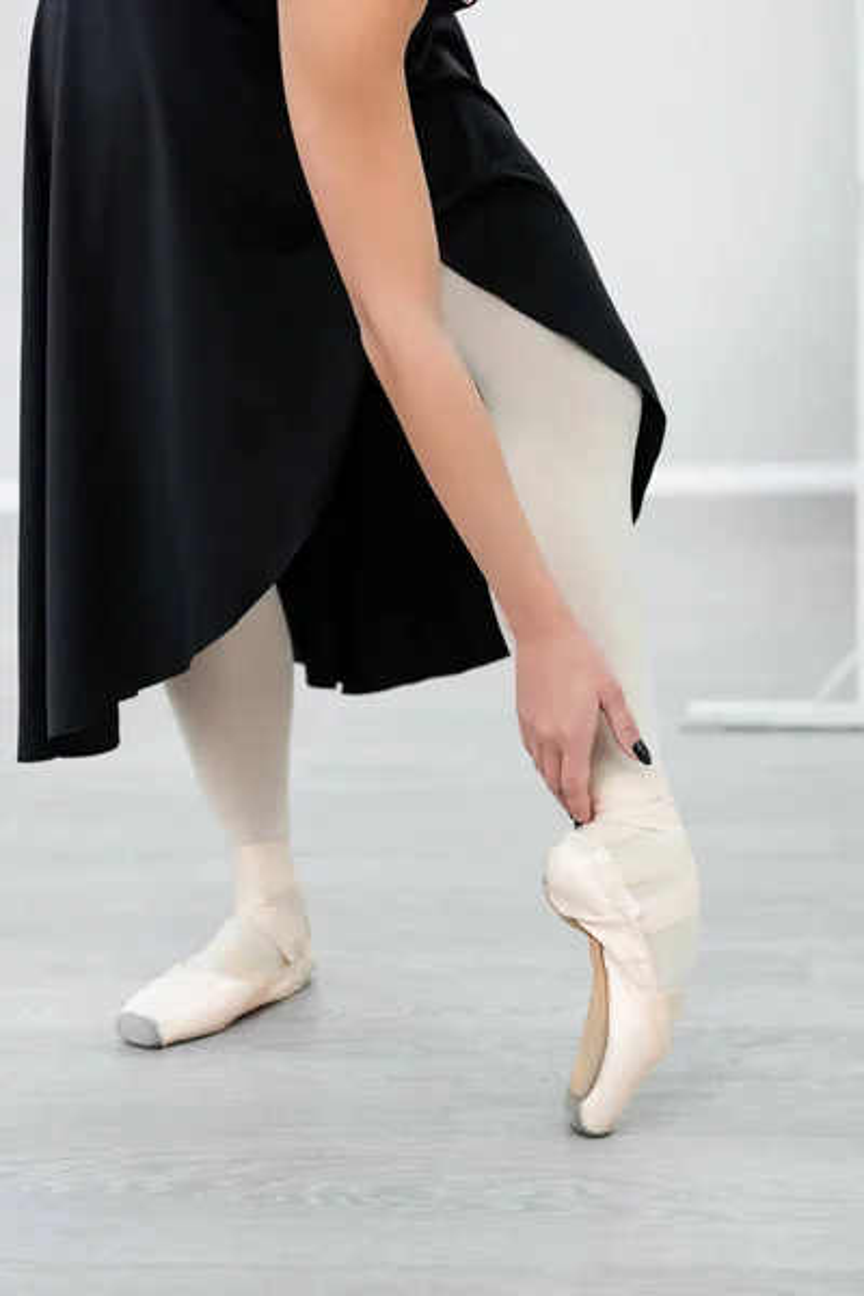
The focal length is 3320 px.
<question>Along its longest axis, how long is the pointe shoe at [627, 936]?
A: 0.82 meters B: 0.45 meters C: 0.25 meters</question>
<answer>C</answer>
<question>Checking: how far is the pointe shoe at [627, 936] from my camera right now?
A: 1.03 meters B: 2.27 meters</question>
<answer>B</answer>
